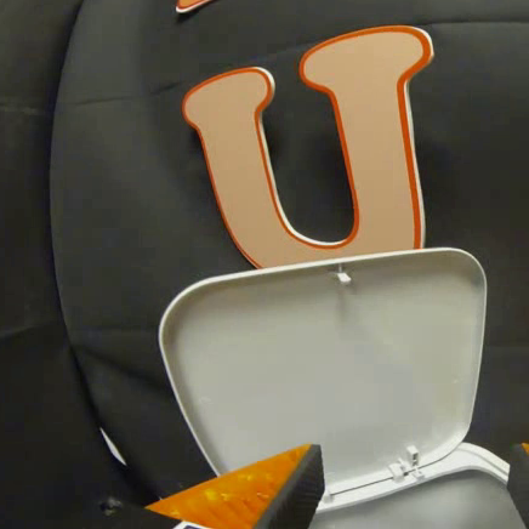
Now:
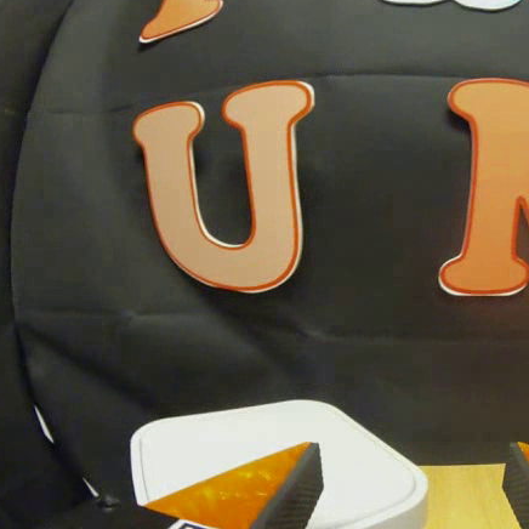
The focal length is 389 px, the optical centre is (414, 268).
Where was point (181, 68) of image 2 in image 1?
[234, 34]
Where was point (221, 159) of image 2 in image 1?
[302, 136]
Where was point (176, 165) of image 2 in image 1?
[244, 146]
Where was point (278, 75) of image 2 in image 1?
[369, 25]
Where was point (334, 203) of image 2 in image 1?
[463, 182]
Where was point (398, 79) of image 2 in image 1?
[525, 25]
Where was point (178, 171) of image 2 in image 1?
[248, 153]
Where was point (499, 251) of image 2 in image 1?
out of view
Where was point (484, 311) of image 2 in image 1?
out of view
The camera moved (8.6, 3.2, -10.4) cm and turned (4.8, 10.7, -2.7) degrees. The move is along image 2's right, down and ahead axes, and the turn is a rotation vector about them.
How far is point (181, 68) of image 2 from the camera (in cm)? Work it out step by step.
Match in image 1: (234, 34)
Lens distortion: too large to triangulate
Estimated depth ≈ 45.1 cm
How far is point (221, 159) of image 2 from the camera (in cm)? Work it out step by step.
Match in image 1: (302, 136)
Lens distortion: too large to triangulate
Estimated depth ≈ 47.7 cm
